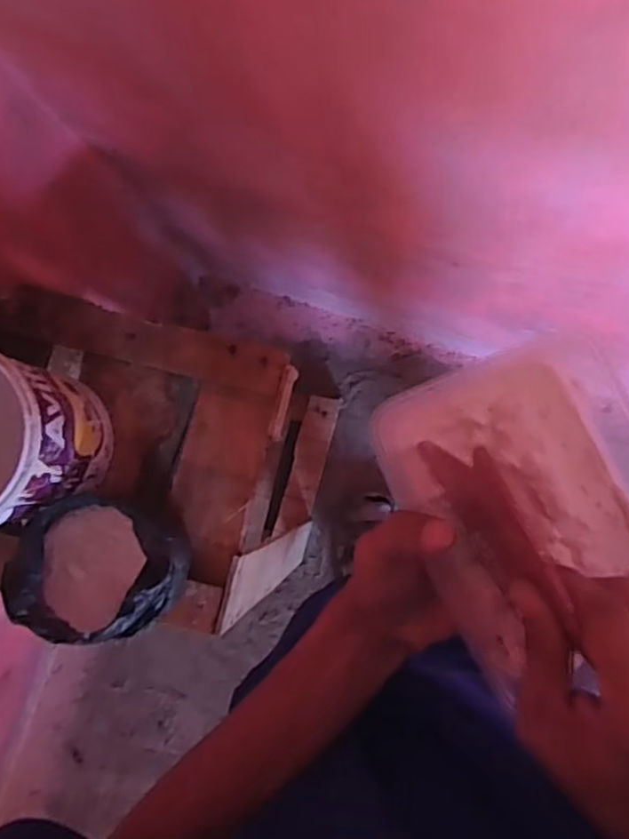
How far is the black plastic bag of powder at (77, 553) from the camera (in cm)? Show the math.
Edges: (4, 566), (190, 566)
Physical span ≈ 20.3 cm
Apparent span = 190 − 4 = 186 px
Focal length ≈ 670 px
Depth = focal length × physical span ÷ apparent span = 670 × 20.3 ÷ 186 = 73.1 cm
